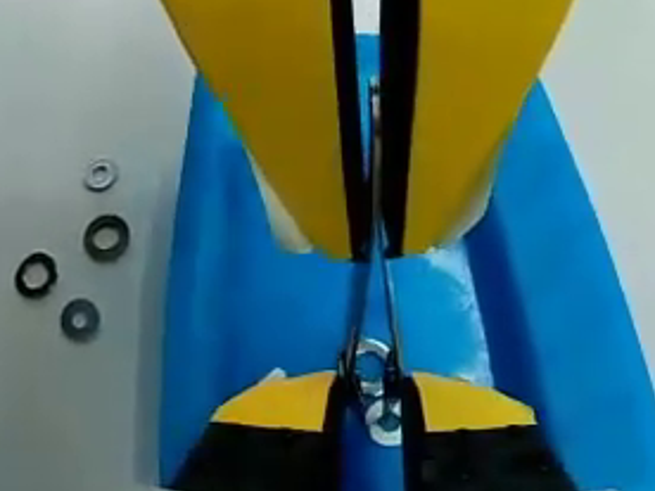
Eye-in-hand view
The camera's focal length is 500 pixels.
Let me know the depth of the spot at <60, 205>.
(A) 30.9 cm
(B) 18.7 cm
(B)
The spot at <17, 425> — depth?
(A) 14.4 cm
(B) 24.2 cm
(A)
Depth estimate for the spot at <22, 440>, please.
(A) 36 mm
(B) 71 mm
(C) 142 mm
(C)
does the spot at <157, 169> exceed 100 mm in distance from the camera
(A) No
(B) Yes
(B)
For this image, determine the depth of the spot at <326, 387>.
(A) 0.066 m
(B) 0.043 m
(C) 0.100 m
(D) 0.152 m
(C)
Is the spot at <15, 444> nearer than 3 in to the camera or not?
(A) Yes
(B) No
(B)
